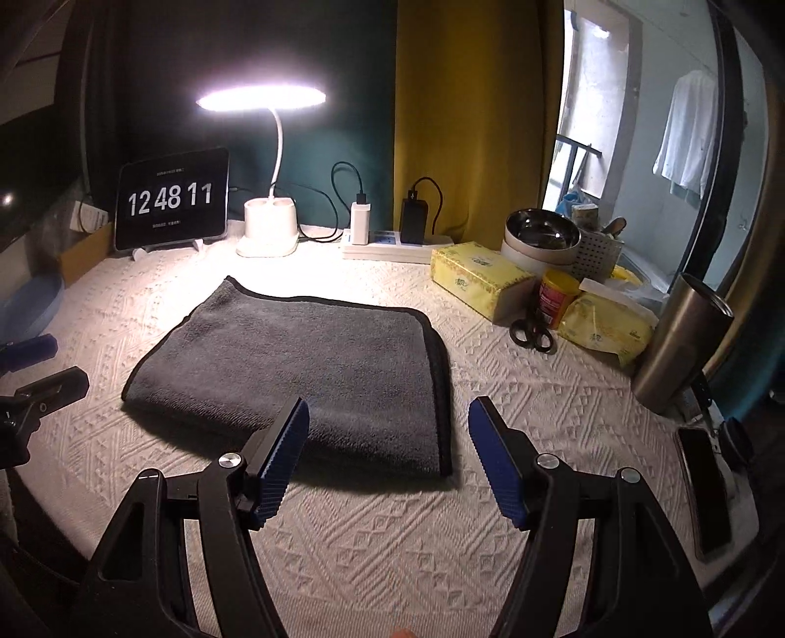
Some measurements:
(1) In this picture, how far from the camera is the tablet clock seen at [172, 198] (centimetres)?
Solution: 42.4 centimetres.
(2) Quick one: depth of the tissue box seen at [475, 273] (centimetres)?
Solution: 36.3 centimetres.
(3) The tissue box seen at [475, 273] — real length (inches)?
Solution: 5.7 inches.
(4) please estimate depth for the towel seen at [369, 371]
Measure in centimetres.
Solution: 27.1 centimetres.
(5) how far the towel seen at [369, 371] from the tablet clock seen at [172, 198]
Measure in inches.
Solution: 19.6 inches.
